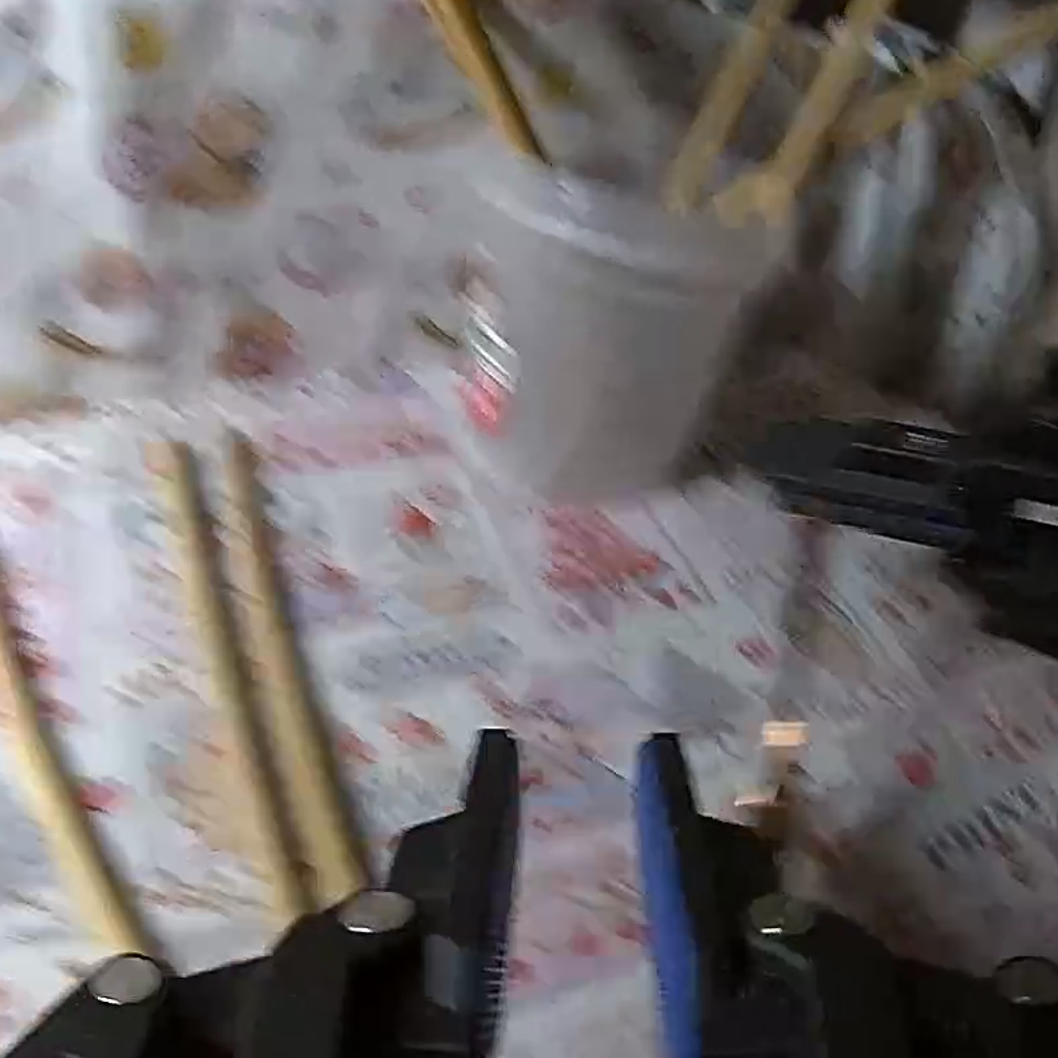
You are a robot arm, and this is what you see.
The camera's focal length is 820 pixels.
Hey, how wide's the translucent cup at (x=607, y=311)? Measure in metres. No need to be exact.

0.08 metres.

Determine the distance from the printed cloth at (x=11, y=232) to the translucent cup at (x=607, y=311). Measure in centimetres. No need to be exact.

18 centimetres.

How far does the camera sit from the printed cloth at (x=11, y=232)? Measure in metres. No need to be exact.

0.19 metres.

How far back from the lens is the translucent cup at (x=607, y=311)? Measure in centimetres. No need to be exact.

21 centimetres.

